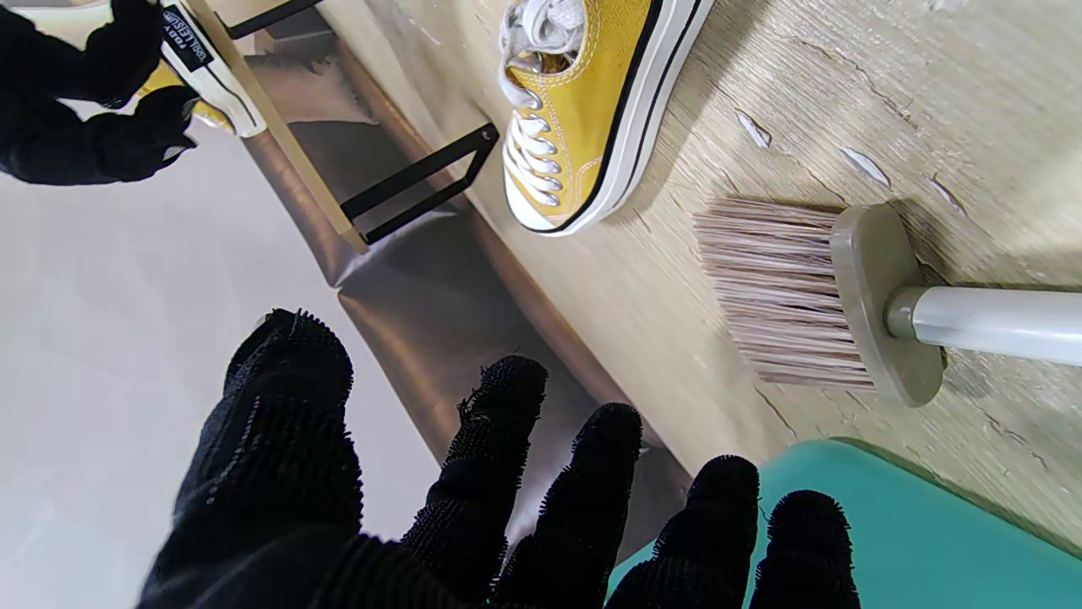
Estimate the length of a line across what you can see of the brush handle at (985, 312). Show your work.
Physical size: about 1.7 cm
Endpoints: (983, 351), (987, 288)
Size in pixels = sqrt((987 - 983)^2 + (351 - 288)^2) = 63 px
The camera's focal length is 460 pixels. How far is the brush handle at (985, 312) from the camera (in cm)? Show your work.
Depth = focal length * physical size / size in pixels = 460 * 1.7 / 63 = 12.4 cm
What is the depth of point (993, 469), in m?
0.166
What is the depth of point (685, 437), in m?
0.413
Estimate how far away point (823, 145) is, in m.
0.156
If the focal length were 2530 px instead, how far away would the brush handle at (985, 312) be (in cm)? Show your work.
Depth = focal length * physical size / size in pixels = 2530 * 1.7 / 63 = 68.3 cm
